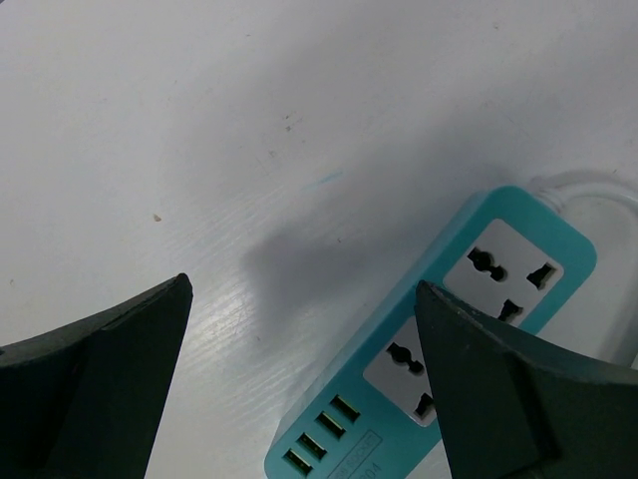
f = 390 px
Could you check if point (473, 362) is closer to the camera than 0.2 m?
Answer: yes
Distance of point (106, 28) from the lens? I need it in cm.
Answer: Maybe 20.0 cm.
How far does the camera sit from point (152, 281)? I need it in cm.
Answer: It's roughly 20.0 cm from the lens.
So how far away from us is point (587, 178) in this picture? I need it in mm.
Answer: Roughly 171 mm from the viewpoint.
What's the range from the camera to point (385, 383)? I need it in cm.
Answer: That's 15.8 cm.
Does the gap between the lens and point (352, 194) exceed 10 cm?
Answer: yes
